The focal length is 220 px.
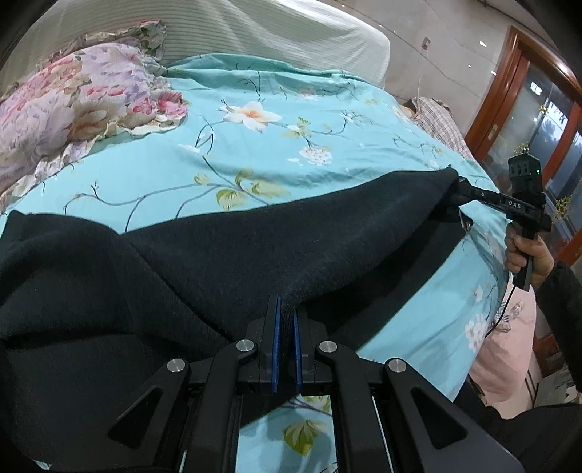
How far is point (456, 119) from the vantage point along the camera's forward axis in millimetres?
1323

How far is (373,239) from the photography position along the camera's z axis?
5.84 inches

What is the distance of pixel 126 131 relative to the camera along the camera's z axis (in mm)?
243

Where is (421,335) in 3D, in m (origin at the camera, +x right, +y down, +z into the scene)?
(0.126, 0.085, 0.170)

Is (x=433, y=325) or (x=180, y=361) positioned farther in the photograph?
(x=433, y=325)

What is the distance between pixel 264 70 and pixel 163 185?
452 millimetres

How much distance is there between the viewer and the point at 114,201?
18.7 cm

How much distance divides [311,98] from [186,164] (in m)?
0.412

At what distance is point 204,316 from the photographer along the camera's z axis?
128 millimetres

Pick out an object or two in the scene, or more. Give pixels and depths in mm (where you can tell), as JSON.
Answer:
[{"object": "teal floral bedspread", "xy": [236, 156], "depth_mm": 273}, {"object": "floral pillow", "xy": [73, 106]}]

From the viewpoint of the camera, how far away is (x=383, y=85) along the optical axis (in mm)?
712

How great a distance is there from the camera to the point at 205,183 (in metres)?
0.231

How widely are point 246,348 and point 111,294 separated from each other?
11.2cm

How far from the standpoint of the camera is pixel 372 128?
1.386 ft

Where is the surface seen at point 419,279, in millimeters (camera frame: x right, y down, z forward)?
(143, 38, 209)

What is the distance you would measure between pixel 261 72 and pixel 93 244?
19.66 inches

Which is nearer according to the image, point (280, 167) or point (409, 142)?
point (280, 167)

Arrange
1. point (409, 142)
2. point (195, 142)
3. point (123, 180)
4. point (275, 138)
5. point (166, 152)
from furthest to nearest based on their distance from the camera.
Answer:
point (409, 142) → point (275, 138) → point (195, 142) → point (166, 152) → point (123, 180)
